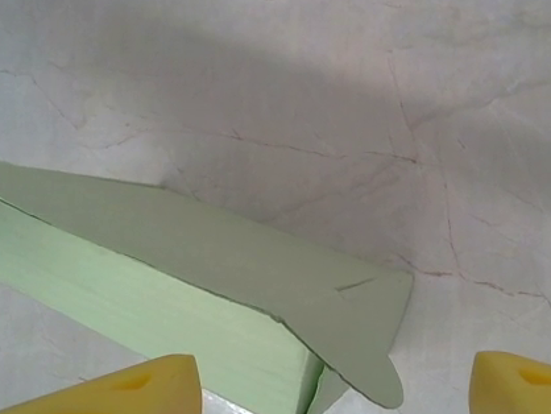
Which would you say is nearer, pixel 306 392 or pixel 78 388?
pixel 78 388

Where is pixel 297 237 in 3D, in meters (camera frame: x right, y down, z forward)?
(0.011, 0.015, 0.260)

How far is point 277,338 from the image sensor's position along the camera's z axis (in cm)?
14.9

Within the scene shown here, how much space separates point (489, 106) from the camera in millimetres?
231

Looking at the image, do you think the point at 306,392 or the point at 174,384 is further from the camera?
the point at 306,392

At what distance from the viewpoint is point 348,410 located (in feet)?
0.80

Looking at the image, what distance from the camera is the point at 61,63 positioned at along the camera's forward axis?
345 mm

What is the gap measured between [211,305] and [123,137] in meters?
0.19

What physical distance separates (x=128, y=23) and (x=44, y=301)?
20.0 centimetres

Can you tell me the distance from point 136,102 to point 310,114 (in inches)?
4.42

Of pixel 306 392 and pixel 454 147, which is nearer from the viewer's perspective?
pixel 306 392

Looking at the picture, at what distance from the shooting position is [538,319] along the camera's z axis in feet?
0.70

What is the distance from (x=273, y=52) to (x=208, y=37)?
0.04m

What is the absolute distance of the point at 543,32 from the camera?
0.735ft

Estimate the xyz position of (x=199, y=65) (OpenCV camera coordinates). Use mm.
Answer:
(-43, -82, 300)

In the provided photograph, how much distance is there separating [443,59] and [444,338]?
0.430 feet

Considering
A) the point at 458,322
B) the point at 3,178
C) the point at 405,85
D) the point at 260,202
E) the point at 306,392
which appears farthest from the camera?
the point at 260,202

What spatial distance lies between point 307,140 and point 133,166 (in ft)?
0.36

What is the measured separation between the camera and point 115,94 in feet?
1.06

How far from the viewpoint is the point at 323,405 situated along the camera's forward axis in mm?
158

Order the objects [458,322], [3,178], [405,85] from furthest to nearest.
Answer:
[405,85], [458,322], [3,178]

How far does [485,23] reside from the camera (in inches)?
9.26

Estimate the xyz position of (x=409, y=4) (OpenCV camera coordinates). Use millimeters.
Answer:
(68, -102, 252)
